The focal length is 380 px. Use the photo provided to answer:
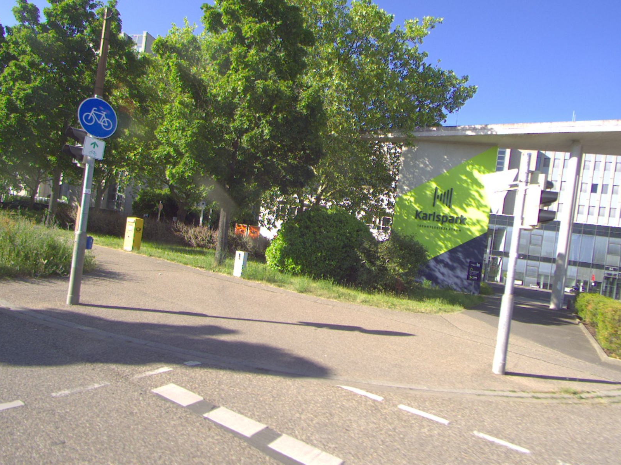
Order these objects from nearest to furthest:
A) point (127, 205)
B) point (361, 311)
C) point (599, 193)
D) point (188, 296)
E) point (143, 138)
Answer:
1. point (188, 296)
2. point (361, 311)
3. point (143, 138)
4. point (127, 205)
5. point (599, 193)

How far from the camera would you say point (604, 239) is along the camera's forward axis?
43950 millimetres

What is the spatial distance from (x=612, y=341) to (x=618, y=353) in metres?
0.79

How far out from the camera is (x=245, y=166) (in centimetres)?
1303

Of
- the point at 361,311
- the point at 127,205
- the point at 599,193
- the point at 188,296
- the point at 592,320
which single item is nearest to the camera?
the point at 188,296

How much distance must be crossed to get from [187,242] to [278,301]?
18.7 m

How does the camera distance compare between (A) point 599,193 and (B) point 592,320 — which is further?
(A) point 599,193

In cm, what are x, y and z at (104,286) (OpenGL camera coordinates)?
(-416, -106, -762)

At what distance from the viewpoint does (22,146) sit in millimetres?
17568

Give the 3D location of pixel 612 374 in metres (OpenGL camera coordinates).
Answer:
(5.45, -2.48, -7.00)

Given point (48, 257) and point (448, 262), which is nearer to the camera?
point (48, 257)

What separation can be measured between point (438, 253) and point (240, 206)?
496 inches

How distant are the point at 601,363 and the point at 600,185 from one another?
88718mm

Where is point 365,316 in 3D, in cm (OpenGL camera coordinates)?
(123, -183, -864)

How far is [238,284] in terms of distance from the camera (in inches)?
406

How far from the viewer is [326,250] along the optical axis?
14224 mm

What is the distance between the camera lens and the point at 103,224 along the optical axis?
91.1ft

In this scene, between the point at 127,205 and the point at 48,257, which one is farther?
the point at 127,205

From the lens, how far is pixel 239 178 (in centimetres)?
1346

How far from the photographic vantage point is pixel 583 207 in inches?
3125

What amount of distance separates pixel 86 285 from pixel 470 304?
12.6 m

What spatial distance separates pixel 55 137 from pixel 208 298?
17.0 meters

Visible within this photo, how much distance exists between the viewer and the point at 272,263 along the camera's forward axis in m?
15.0
